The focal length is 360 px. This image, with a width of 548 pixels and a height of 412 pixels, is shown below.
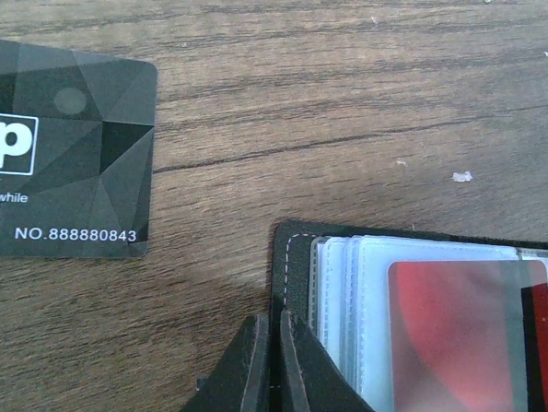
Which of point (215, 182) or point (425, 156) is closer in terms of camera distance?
point (215, 182)

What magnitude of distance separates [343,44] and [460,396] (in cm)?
11.3

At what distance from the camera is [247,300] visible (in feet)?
0.325

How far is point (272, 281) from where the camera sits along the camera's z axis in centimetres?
10.1

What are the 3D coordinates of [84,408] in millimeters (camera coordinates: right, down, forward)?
(-45, 48, 84)

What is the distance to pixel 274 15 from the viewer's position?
114mm

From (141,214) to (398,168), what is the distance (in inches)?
3.20

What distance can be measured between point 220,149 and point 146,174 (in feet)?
0.070

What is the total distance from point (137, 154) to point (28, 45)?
3.9 centimetres

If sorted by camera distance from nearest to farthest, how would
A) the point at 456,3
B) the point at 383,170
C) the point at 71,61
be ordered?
the point at 71,61
the point at 383,170
the point at 456,3

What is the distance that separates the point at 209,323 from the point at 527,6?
176mm

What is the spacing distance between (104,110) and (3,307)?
53 mm

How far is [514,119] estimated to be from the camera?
0.138 metres

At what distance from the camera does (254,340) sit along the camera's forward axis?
0.251 feet

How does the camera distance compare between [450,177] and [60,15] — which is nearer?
[60,15]

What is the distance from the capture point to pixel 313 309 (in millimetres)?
100

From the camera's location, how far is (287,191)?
10.7 centimetres

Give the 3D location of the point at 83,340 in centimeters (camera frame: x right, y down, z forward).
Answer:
(-4.6, 3.2, 8.6)

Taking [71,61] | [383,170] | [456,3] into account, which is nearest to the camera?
[71,61]

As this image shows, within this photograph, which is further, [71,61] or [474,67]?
[474,67]

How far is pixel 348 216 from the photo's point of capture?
0.112m

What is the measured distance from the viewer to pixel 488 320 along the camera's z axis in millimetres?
107

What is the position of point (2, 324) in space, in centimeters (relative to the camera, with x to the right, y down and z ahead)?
(-6.3, 2.7, 8.2)
